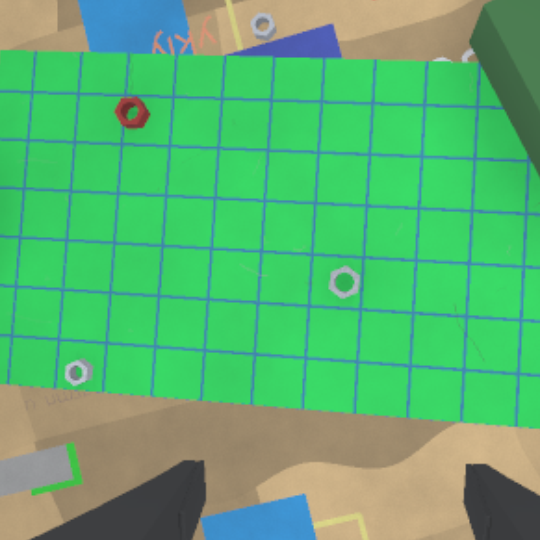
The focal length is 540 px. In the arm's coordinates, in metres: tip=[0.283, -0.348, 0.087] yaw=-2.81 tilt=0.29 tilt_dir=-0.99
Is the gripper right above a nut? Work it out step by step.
Nut: at (333, 282)
Going straight down, the gripper lands at: (358, 365)
Error right in the image ≈ -0.014 m
Error up in the image ≈ 0.046 m
Image right, in the arm's axes = (cos(yaw), sin(yaw)) = (cos(-2.81), sin(-2.81)) = (-0.946, -0.326)
Image up, in the arm's axes = (-sin(yaw), cos(yaw)) = (0.326, -0.946)
Move = error right * image right + error up * image up = -0.014 * (-0.946, -0.326) + 0.046 * (0.326, -0.946) = (0.028, -0.039) m
Goal = tip + move = (0.283, -0.348) + (0.028, -0.039) = (0.311, -0.387) m
Length of the move = sqrt(0.028^2 + (-0.039)^2) = 0.048 m
Lined up (within 0.02 m)? 0.048 >= 0.02, so no
